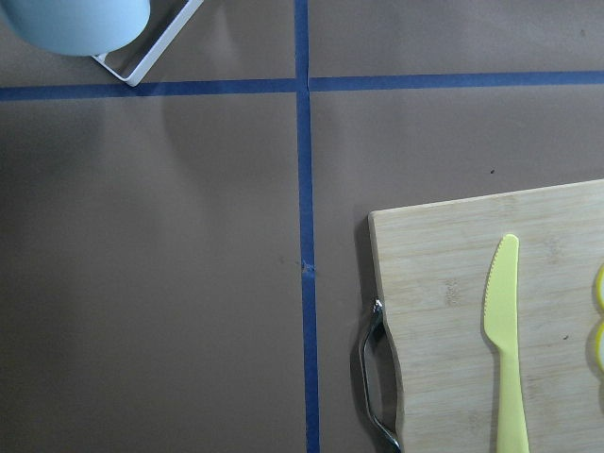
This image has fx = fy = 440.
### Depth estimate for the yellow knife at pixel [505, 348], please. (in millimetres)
305 millimetres

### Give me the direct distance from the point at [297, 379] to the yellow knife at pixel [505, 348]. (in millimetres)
147 millimetres

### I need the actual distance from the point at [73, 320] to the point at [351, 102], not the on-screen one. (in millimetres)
251 millimetres

